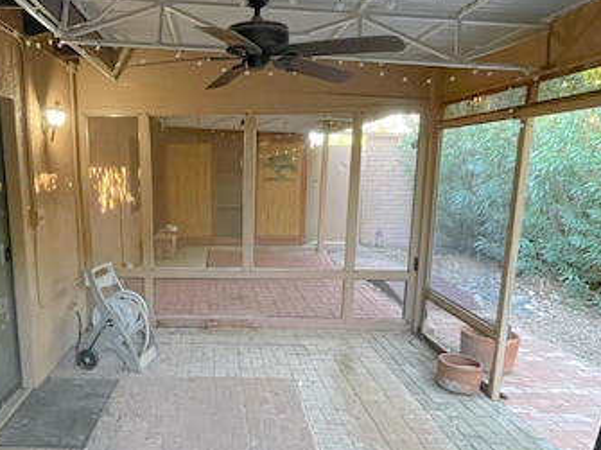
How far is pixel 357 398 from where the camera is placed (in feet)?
12.8

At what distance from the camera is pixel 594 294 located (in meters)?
6.66

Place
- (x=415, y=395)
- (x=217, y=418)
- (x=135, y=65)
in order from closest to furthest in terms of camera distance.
(x=217, y=418), (x=415, y=395), (x=135, y=65)

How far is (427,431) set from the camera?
349 centimetres

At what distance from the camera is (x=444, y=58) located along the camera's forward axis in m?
4.05

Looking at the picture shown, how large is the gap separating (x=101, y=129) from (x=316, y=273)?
2.94 metres

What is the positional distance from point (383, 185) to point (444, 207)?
72 centimetres

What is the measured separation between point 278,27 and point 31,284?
8.92ft

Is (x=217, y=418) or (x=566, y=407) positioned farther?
(x=566, y=407)

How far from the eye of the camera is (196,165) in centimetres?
627

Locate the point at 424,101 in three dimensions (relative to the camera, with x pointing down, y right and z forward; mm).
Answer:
(-1293, 1251, 5552)

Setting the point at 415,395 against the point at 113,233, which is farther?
the point at 113,233

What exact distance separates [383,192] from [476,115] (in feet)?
4.42

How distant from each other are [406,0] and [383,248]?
112 inches

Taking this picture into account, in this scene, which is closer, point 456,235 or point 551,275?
point 456,235

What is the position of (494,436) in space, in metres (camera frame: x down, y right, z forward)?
(1.50, 1.31, 3.52)

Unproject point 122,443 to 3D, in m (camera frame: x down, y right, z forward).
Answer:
(1.48, -1.20, 2.93)

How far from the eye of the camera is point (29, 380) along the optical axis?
3.53m

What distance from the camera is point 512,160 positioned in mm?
4258

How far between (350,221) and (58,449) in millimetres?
3781

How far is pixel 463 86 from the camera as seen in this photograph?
5037mm

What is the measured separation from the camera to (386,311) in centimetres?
588

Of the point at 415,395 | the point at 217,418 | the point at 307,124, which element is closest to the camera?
the point at 217,418
